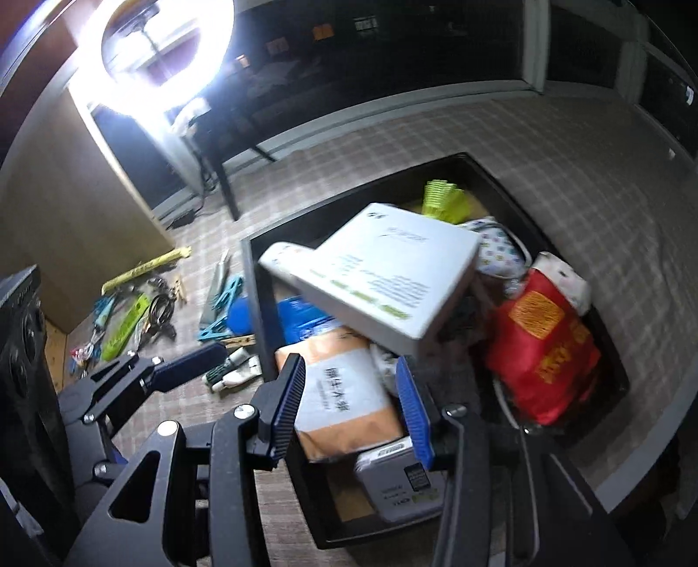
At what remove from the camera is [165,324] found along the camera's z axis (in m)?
0.346

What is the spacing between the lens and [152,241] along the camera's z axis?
1.310 ft

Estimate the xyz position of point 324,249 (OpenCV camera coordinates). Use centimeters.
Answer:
(-2.3, -3.8, 23.5)

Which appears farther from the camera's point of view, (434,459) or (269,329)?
(269,329)

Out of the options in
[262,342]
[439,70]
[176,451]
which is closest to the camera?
[176,451]

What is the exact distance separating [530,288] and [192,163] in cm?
57.1

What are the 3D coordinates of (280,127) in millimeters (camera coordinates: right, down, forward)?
(-145, -344, 475)

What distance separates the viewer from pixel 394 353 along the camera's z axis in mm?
204

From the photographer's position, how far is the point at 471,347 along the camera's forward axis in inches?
8.58

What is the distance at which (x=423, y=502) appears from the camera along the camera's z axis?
15.5 cm

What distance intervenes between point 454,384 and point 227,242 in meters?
0.372

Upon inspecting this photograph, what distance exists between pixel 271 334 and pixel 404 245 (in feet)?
0.511

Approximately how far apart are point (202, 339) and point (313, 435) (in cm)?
20.5

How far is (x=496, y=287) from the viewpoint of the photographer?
24.2cm

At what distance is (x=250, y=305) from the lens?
10.61 inches

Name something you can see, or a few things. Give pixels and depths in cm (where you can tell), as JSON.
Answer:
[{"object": "green shuttlecock", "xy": [444, 199], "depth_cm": 27.3}, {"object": "white tube", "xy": [238, 376], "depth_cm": 27.8}, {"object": "orange-and-white packet", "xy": [344, 392], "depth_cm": 20.5}, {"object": "grey clear-lidded phone case box", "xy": [399, 484]}, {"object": "black tray", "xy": [251, 279], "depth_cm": 28.6}, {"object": "white box", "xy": [384, 279], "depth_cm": 20.4}]

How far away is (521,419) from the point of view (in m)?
0.168

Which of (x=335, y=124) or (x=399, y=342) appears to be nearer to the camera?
(x=399, y=342)
